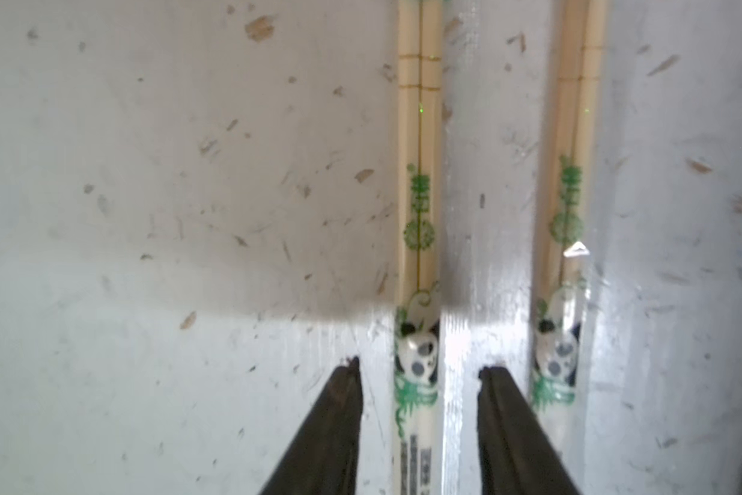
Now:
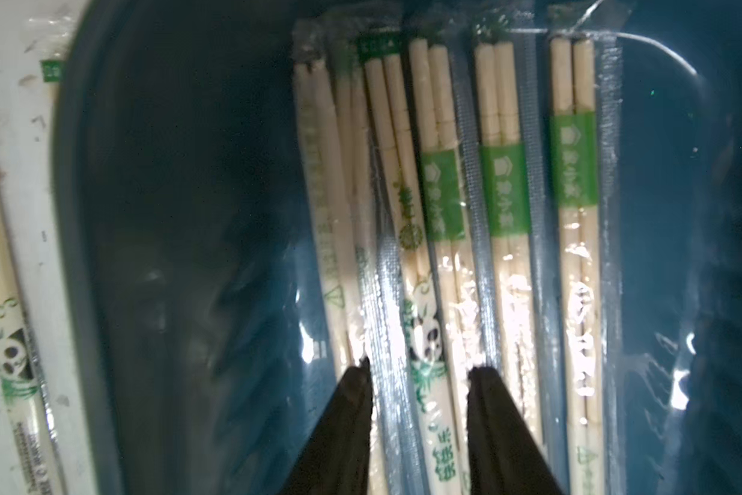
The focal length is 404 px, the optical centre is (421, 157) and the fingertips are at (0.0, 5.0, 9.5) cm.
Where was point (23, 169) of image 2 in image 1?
[476, 108]
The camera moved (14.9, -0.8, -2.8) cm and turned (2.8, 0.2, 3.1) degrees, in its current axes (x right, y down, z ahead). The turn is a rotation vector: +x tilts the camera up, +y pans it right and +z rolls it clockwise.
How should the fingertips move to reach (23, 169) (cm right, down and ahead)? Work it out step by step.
Match in image 1: (476, 108)
Lens distortion: small
Corrected for the turn = (476, 108) rotated by (-2.8, -0.2, -3.1) degrees = (472, 125)
Disparity in x = 472 - 23 = 449 px
Pixels from centre = 472 - 421 = 51 px
Depth = (focal length * move right - pixels from centre * move ahead) / disparity = (404 * 14.9 - 51 * (-2.8)) / 449 = (6019.6 - (-142.8)) / 449 = 6162.4 / 449 = 13.7 cm
Right of the camera = (x - centre x) * depth / focal length = (23 - 421) * 13.7 / 404 = -13.5 cm
Down from the camera = (y - centre y) * depth / focal length = (169 - 157) * 13.7 / 404 = 0.4 cm
Offset = (right, down, depth) - fingertips = (-13.5, 0.4, 13.7) - (0.0, 5.0, 9.5) = (-13.5, -4.6, 4.2) cm
Would the fingertips close on that exact spot? no
